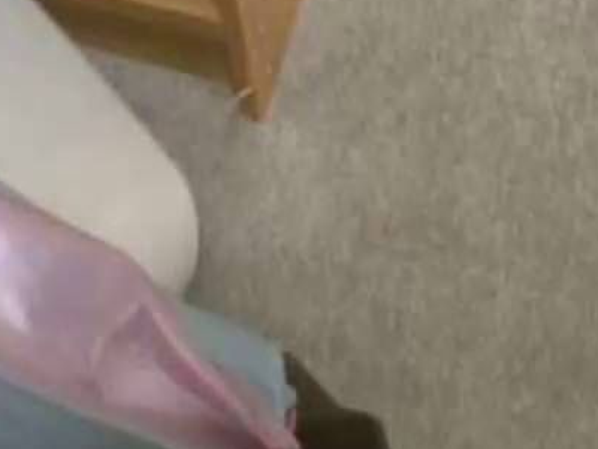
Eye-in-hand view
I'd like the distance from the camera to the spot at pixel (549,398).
around 41.3 cm
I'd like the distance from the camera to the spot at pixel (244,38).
around 44.6 cm
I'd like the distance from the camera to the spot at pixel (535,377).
around 41.8 cm
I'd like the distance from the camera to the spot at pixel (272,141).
around 48.5 cm
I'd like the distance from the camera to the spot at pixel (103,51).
around 52.0 cm
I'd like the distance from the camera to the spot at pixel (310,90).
around 49.5 cm
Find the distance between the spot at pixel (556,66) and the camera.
around 48.3 cm
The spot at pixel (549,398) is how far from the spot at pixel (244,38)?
around 23.5 cm
